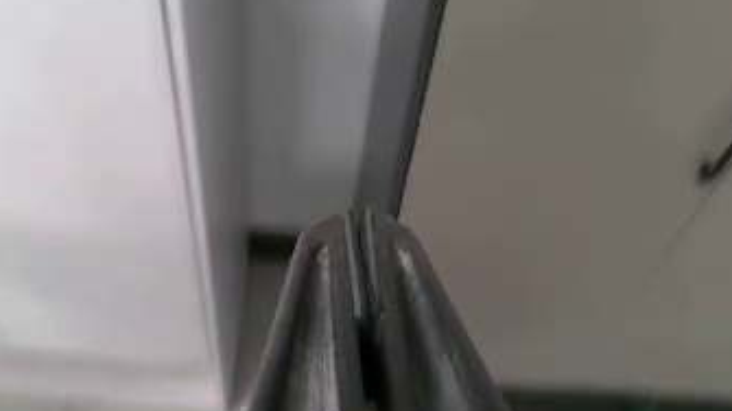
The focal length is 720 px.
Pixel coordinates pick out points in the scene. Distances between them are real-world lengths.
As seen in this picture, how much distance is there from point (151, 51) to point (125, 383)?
64.3cm

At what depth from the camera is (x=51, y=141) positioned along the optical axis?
661 millimetres

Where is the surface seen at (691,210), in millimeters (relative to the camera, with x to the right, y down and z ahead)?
(347, 7, 810)

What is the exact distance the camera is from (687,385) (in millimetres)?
1187

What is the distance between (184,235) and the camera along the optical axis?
0.777 meters

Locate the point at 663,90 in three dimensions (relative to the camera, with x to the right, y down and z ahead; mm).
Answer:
(256, -98, 663)

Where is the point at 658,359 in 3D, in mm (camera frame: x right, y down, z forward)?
(438, 234, 1111)

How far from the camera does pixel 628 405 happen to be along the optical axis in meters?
1.166

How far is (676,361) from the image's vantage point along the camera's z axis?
3.646 feet

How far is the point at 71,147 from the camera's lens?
0.669 m

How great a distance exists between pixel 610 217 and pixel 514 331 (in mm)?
267

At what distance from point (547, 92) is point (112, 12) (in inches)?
14.54

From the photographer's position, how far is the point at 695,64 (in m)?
0.642

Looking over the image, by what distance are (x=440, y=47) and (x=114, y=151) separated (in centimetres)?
31.4

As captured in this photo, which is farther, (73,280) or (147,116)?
(73,280)

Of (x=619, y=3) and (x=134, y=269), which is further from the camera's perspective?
(x=134, y=269)

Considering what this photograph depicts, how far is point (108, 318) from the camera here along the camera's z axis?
3.147 feet

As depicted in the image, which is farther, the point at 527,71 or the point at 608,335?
the point at 608,335

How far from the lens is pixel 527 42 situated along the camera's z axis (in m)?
0.613

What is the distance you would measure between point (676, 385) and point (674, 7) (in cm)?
78.4

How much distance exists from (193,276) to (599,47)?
19.85 inches
